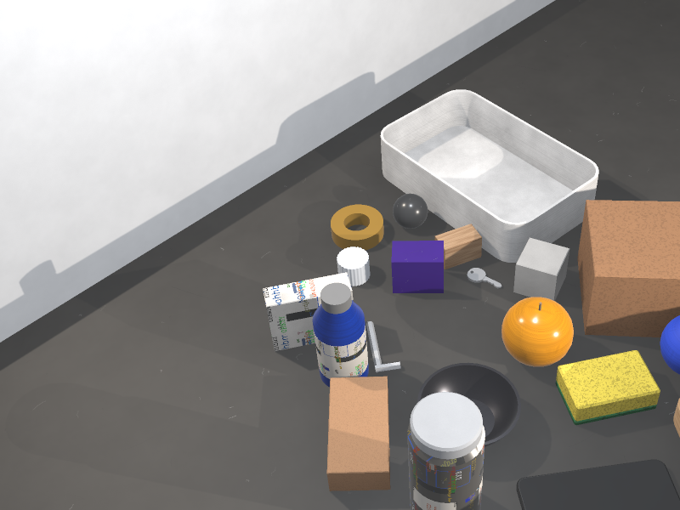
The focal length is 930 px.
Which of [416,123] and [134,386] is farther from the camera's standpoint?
[416,123]

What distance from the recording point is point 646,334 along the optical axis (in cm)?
99.0

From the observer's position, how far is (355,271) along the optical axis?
1.063 metres

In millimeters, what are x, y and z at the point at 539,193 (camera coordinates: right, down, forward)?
(250, -77, 1168)

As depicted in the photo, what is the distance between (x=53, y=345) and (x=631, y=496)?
0.632 metres

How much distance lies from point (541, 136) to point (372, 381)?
419 mm

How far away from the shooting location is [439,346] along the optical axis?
100.6cm

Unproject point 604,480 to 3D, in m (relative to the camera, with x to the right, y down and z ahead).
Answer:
(0.247, 0.210, 0.865)

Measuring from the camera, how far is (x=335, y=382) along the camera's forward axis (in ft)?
3.085

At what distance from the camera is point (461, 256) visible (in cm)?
108.4

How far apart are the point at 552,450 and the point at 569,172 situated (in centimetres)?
39.5

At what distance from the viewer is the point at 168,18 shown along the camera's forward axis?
1.094m

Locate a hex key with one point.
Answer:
[376, 353]

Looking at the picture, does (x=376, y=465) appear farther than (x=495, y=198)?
No

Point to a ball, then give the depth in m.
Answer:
(410,211), 1.113 m

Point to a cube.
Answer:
(541, 269)

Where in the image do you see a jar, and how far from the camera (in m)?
(445, 453), 0.752 m

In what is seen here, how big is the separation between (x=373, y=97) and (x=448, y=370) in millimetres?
608

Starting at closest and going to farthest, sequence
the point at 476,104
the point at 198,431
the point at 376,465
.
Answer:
the point at 376,465, the point at 198,431, the point at 476,104

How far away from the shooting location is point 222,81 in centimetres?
120.0

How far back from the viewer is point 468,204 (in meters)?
1.087
